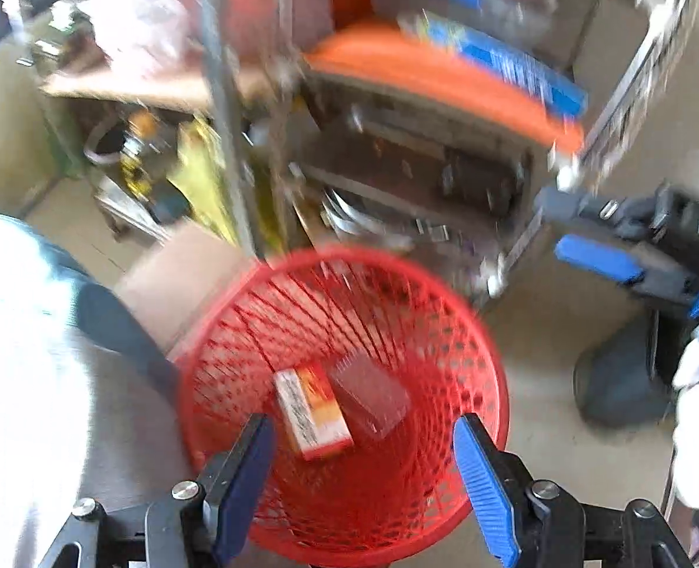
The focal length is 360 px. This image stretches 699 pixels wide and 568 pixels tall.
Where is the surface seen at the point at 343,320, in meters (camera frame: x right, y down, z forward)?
(-0.006, 0.037, 0.362)

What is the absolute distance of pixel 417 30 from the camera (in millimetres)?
386

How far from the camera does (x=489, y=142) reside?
0.535 m

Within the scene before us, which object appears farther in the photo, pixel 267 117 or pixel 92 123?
pixel 92 123

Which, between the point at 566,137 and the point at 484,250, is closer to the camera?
the point at 566,137

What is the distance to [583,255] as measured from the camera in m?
0.219

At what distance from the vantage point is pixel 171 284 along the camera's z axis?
0.408 m

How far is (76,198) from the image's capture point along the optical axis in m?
1.132

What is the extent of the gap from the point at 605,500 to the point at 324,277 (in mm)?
940

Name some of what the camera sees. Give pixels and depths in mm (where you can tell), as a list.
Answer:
- metal shelf (421, 158): 520 mm
- red basket (486, 411)
- small box (313, 414)
- clear plastic pack (370, 398)

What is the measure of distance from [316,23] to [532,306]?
89.8 cm

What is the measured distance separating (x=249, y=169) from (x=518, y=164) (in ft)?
1.334

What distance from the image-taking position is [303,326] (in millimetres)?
341

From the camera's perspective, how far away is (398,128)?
1.832 feet

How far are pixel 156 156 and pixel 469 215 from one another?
0.605 meters

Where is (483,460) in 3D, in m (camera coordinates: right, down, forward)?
(0.036, 0.046, 0.083)

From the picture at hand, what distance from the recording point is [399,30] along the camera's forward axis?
0.393m

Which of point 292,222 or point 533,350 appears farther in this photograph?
point 533,350
